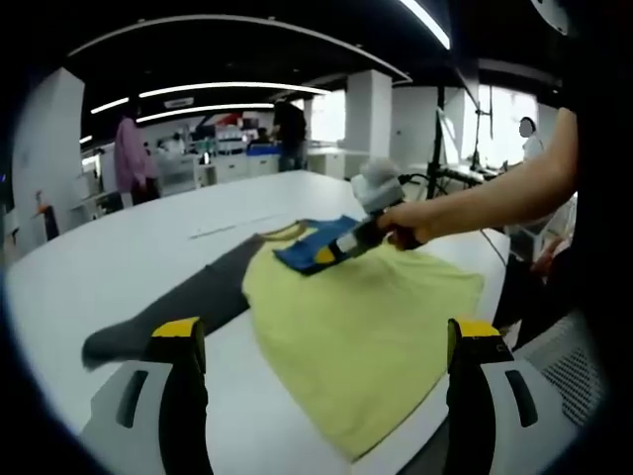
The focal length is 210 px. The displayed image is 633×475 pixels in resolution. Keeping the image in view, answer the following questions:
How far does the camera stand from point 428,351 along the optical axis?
0.20 m

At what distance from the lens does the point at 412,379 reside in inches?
6.62

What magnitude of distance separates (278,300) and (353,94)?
486.1 cm

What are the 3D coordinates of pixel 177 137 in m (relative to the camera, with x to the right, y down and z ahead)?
(-4.121, -2.646, 4.311)

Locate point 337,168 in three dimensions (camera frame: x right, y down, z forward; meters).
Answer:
(0.195, -1.013, 3.246)

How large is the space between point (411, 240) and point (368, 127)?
14.295ft

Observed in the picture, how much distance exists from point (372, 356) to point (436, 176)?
85.8 cm

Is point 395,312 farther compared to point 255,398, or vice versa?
point 395,312

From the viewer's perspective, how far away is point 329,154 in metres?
3.02

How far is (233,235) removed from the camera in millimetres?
468

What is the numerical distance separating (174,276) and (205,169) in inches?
85.67

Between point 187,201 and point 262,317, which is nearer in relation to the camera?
point 262,317

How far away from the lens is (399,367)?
0.607ft

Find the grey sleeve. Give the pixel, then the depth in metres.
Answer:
[172,312], 0.231 metres

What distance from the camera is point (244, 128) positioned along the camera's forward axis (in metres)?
4.99

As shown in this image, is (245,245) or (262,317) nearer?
(262,317)

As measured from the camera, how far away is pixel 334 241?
12.86 inches

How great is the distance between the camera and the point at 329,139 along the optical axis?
5.13 m
